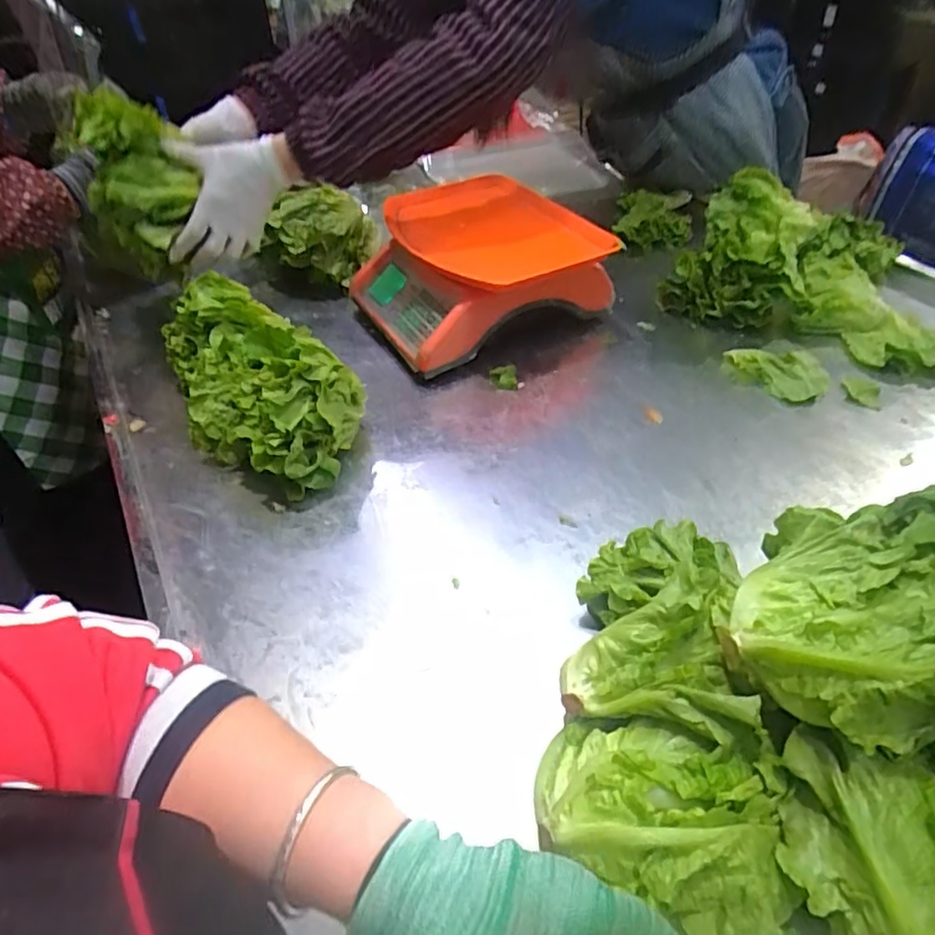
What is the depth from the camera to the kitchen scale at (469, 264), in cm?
86.4
